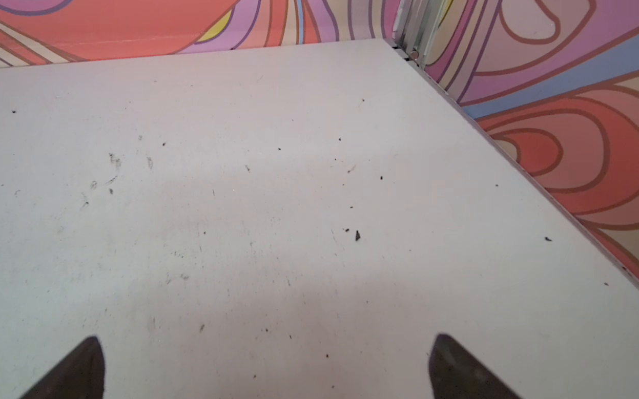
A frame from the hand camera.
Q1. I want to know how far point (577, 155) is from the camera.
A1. Roughly 31.6 cm from the viewpoint.

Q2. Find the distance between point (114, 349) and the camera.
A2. Roughly 16.4 cm from the viewpoint.

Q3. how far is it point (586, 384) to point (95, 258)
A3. Roughly 26.1 cm.

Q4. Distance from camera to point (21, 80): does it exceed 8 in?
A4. Yep

